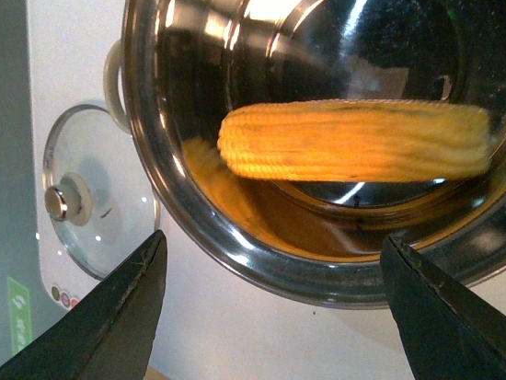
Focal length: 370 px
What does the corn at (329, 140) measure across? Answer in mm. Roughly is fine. ~45 mm.
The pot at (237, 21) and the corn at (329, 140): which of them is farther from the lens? The pot.
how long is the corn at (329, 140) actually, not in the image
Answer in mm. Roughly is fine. ~159 mm.
